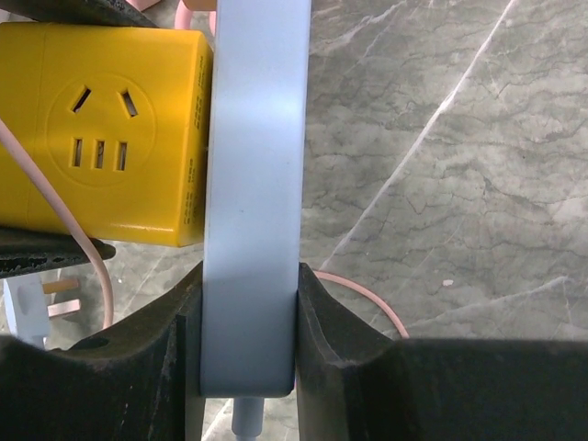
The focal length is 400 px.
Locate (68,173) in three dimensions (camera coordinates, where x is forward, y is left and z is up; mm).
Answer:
(104, 61, 13)

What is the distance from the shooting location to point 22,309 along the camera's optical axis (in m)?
0.191

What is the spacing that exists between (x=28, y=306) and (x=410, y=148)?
205mm

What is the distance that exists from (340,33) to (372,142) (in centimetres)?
5.9

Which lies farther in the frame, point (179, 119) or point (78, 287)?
point (78, 287)

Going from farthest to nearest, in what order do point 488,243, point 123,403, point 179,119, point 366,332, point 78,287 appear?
point 78,287
point 488,243
point 179,119
point 366,332
point 123,403

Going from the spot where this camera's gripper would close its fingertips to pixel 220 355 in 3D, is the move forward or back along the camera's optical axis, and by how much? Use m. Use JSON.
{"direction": "back", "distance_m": 0.041}

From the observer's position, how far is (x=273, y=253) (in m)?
0.110

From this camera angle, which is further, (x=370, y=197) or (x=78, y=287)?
(x=78, y=287)

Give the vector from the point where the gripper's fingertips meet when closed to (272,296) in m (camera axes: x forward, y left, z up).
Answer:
(-0.039, -0.008, -0.003)

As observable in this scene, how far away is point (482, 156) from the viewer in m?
0.185

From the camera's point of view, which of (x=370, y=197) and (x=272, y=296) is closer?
(x=272, y=296)

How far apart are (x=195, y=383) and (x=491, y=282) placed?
142mm

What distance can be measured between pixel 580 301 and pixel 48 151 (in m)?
0.207

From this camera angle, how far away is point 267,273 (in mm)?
110

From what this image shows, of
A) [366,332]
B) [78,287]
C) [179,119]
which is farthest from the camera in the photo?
[78,287]

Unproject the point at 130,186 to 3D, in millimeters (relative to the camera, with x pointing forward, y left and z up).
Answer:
(104, 44, 9)

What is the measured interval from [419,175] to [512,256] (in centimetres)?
5.4

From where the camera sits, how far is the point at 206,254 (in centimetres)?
10.9

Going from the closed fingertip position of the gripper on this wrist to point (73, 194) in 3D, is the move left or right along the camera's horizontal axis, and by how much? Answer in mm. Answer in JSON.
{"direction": "left", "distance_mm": 45}

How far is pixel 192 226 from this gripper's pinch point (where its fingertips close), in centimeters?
4.4

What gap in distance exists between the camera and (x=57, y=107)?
103 mm

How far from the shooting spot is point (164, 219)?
10.3cm

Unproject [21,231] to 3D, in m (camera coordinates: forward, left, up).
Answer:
(0.107, 0.077, -0.003)

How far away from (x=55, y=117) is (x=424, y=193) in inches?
6.01

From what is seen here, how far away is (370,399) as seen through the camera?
0.038 meters

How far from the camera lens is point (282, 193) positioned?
0.362 feet
